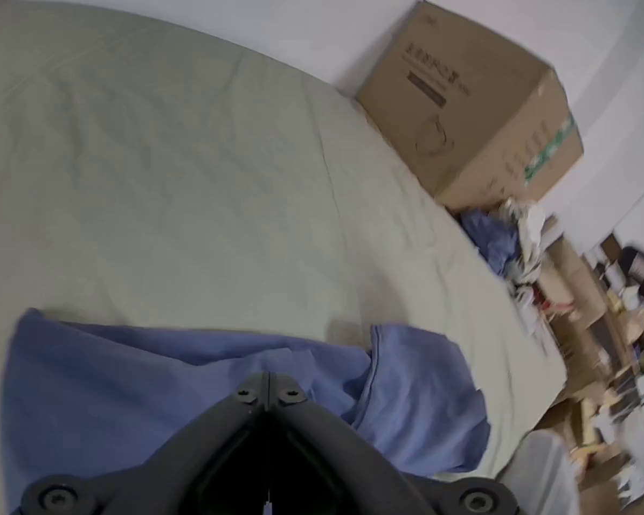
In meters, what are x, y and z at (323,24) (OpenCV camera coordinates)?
(0.038, -0.801, 0.859)

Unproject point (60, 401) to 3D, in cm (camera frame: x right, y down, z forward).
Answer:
(-15.0, 9.0, 12.2)

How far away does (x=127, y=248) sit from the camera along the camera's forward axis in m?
0.219

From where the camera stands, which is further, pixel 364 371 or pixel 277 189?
pixel 277 189

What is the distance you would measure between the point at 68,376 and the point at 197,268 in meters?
0.143

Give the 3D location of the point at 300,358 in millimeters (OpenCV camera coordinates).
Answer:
(-15, 78, 228)

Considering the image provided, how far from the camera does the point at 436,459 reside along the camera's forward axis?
0.228 meters

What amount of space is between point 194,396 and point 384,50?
1.263 metres

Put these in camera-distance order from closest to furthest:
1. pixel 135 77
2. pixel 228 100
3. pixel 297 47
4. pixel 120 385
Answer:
pixel 120 385, pixel 135 77, pixel 228 100, pixel 297 47

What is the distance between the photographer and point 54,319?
15.1 cm

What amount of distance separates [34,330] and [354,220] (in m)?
0.418

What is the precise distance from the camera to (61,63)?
0.953 feet

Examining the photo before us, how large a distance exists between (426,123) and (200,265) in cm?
84.6

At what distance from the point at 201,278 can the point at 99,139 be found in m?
0.208

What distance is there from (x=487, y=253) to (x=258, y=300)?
716mm

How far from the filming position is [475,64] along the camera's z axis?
70.3cm

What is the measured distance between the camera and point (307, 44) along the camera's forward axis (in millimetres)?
906

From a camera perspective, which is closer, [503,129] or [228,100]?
[228,100]

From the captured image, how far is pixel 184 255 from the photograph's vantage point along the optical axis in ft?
0.824

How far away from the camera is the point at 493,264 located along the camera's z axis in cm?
76.2

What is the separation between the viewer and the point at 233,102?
0.490 meters

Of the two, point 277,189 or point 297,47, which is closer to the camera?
point 277,189

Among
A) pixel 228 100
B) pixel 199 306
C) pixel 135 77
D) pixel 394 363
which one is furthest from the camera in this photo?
pixel 228 100
